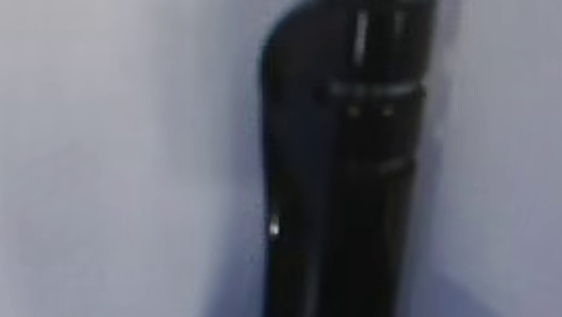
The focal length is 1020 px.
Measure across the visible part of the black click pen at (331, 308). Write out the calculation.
Real size ≈ 1.3 cm
Edge pixels: (264, 300), (394, 316)
Size in the image = √((394 - 264)² + (316 - 300)²) = 131 px
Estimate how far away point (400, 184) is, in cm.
9.8
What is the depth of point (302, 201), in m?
0.097
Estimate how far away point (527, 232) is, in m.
0.107
